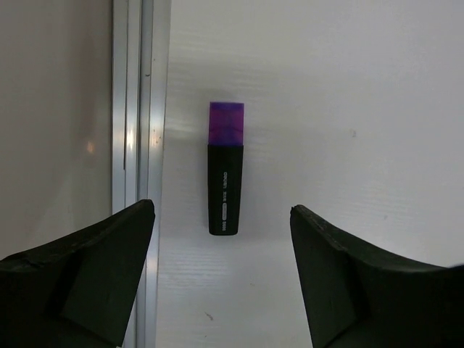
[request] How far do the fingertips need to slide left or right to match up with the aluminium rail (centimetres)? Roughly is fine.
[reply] left by 7 cm
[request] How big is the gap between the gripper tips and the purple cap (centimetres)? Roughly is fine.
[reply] 8 cm
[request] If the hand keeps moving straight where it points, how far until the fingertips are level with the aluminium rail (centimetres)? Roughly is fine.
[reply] 10 cm
